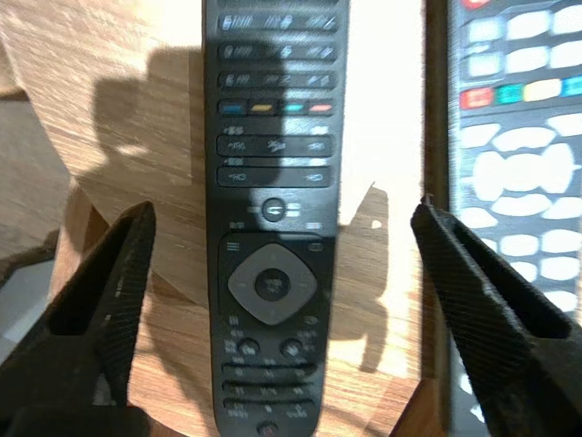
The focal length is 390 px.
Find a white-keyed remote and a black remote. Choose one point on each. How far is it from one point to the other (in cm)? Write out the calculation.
White-keyed remote: at (519, 152), depth ≈ 14.1 cm
Black remote: at (273, 242), depth ≈ 13.0 cm
Difference in the image plane ≈ 9.7 cm
Depth difference = 14.1 - 13.0 = 1.1 cm
Total distance = √(difference in the image plane² + depth difference²) = √(9.7² + 1.1²) = 9.8 cm
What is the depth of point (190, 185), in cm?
16.4
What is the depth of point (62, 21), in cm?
15.0
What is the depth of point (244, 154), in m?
0.123
